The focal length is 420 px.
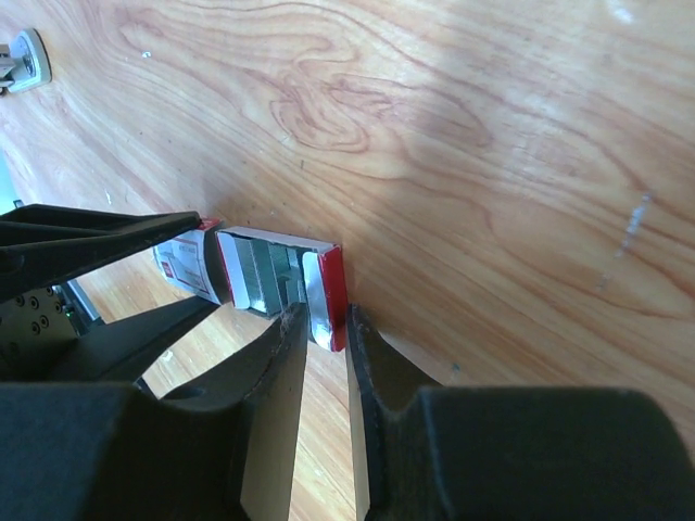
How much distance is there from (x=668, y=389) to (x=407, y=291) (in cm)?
6.7

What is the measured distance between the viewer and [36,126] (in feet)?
1.397

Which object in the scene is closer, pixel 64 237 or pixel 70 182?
pixel 64 237

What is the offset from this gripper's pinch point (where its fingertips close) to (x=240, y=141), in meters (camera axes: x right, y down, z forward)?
(-0.035, -0.066, 0.019)

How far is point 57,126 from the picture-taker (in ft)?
1.197

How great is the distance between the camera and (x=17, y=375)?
0.171m

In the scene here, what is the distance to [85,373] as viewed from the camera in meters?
0.176

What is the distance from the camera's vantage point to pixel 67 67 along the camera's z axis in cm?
29.2

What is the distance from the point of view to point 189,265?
21.0 centimetres

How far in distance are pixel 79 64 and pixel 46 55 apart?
0.077 m

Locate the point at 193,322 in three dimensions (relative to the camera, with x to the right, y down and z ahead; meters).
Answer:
(-0.073, 0.032, 0.206)

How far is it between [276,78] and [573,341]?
118mm

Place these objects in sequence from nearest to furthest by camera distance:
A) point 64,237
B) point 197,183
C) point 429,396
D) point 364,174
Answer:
point 429,396 → point 364,174 → point 64,237 → point 197,183

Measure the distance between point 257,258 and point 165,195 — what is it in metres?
0.105

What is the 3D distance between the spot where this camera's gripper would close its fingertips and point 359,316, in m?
0.024

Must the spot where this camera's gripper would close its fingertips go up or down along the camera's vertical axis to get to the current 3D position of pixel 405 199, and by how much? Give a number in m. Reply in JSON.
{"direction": "up", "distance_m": 0.036}

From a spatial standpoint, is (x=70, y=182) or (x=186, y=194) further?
(x=70, y=182)

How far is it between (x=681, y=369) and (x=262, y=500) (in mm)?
84

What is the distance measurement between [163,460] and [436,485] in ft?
0.079

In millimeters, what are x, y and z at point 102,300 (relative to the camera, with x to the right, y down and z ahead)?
(-274, 48, 475)

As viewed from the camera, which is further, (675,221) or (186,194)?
(186,194)

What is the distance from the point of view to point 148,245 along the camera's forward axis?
0.185m

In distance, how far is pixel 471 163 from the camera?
3.96 inches

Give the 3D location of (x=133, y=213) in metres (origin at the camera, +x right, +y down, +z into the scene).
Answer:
(-0.149, -0.031, 0.296)

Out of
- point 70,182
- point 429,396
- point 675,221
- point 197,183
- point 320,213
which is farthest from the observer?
point 70,182

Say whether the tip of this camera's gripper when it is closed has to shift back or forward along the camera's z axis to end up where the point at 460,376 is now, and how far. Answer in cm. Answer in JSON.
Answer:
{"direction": "back", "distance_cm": 2.4}

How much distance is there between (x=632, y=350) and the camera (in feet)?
0.289
